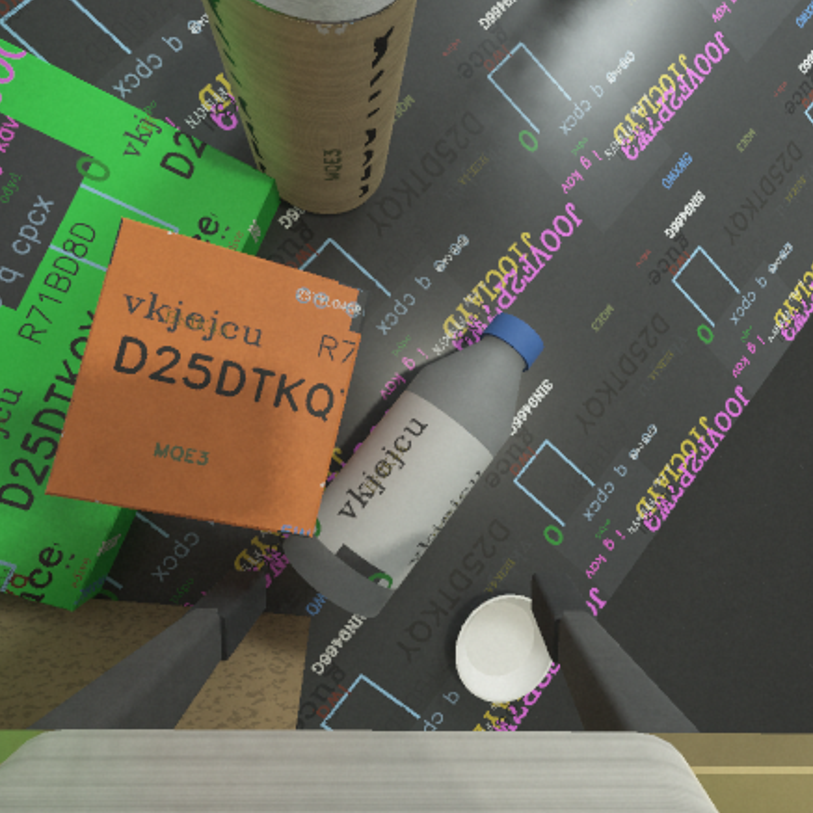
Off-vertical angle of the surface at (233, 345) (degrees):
90 deg
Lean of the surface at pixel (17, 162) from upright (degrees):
90 deg
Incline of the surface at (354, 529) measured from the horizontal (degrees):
22 deg
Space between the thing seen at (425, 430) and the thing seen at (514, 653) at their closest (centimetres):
5.0 cm
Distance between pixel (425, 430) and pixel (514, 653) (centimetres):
15.3 cm
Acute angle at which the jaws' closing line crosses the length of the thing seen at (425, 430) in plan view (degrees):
52 deg
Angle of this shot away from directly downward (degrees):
9 deg
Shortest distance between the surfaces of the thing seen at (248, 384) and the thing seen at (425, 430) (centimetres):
0.4 cm
